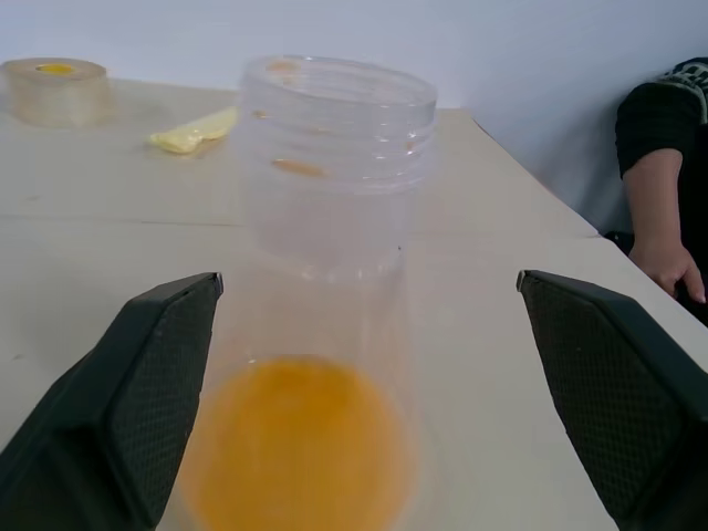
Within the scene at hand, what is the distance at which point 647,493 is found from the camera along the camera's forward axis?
0.062 meters

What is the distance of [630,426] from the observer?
0.065 metres

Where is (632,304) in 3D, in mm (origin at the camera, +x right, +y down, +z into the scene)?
(48, 7, 73)

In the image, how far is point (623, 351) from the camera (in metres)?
0.066

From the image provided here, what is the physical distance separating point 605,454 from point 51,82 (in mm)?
605

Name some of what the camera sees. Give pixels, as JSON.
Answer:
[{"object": "orange liquid", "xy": [297, 454]}]

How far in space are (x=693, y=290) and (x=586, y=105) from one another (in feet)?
1.318

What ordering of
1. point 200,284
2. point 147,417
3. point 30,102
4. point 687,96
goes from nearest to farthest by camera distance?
point 147,417, point 200,284, point 30,102, point 687,96

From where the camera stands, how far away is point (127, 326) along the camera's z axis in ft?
0.223

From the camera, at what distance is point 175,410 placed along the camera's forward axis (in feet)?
0.240

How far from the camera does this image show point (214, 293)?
0.101 meters

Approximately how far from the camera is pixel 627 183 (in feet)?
2.569

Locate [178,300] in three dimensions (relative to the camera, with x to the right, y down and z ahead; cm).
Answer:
(-3.1, 0.6, 7.9)

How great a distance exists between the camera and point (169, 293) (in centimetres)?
8.0

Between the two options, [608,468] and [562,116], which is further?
[562,116]

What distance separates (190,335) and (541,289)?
7.3 centimetres

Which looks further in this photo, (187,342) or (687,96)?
(687,96)
